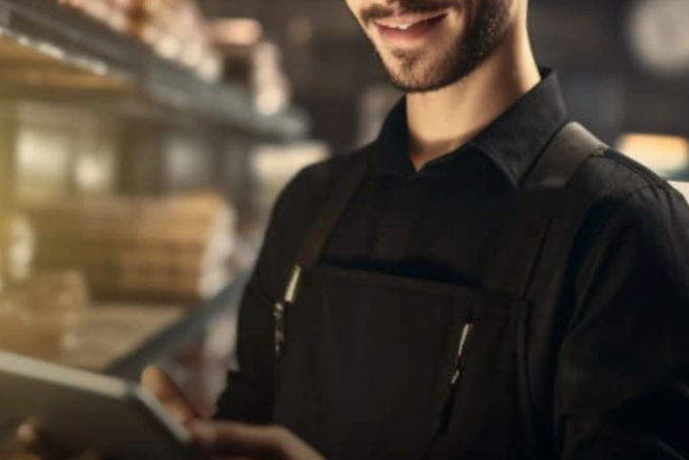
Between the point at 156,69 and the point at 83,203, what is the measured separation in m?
1.04

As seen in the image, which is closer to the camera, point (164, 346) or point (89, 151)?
point (164, 346)

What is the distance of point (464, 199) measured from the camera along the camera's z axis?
4.52ft

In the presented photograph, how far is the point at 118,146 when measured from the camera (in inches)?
173

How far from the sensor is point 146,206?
133 inches

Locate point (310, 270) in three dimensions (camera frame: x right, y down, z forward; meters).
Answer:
(-0.05, 0.06, 1.45)

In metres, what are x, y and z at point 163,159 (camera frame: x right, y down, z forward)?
(-0.89, -0.35, 4.64)

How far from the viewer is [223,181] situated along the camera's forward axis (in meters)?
5.88

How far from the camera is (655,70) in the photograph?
7.32 meters

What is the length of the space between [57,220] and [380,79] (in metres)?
4.80

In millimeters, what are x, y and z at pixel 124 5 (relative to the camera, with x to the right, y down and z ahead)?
(-591, -604, 2529)

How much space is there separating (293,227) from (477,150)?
0.41 meters

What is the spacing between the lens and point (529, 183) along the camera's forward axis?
1327 millimetres

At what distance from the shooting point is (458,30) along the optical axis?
4.15 ft

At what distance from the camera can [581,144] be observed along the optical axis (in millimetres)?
1369

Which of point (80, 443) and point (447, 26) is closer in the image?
point (80, 443)

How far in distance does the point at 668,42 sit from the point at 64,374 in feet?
23.5

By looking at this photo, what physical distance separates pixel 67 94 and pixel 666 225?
6.35ft

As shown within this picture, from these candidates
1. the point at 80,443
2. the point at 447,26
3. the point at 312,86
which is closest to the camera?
the point at 80,443

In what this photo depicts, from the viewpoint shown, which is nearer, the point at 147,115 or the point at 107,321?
the point at 107,321

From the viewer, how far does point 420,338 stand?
1300 mm

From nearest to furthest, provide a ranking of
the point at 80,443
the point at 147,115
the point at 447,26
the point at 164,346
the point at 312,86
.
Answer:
1. the point at 80,443
2. the point at 447,26
3. the point at 164,346
4. the point at 147,115
5. the point at 312,86

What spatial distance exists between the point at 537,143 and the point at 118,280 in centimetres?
200
